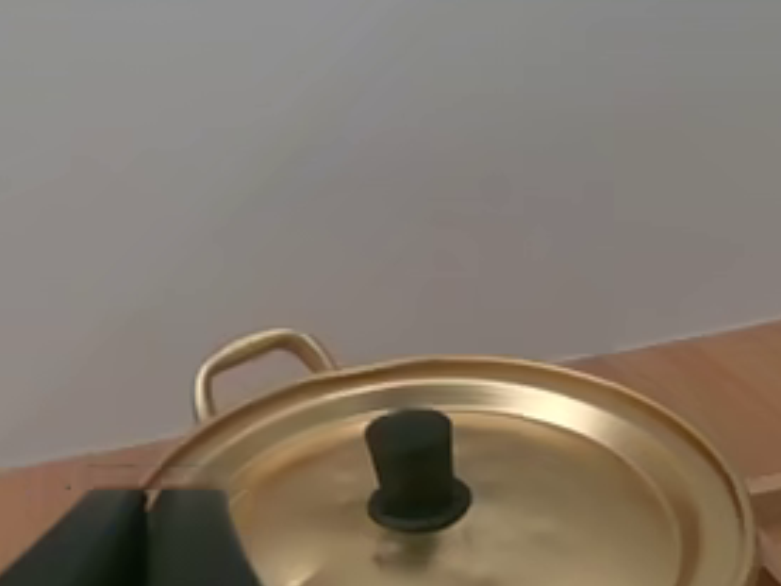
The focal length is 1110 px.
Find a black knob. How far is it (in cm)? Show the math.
Position in the image: (417, 496)
Edge pixels: (416, 408), (421, 530)
Size in the image = sqrt((421 - 416)^2 + (530 - 408)^2) = 122 px
Real size ≈ 3.2 cm
Distance from the camera = focal length * real size / size in the image = 1110 * 3.2 / 122 = 29.1 cm
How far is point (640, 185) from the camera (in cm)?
49.7
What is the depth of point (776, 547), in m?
0.364
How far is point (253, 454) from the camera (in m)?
0.349
